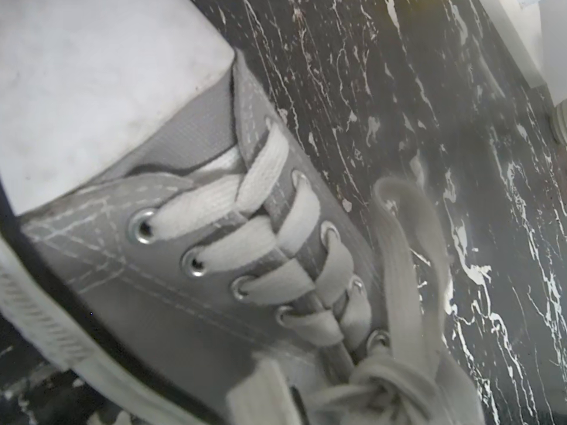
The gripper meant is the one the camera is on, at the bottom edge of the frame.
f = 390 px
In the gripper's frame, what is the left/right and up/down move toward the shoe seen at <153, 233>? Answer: left: 28 millimeters, up: 38 millimeters
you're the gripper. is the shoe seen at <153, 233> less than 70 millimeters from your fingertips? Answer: yep
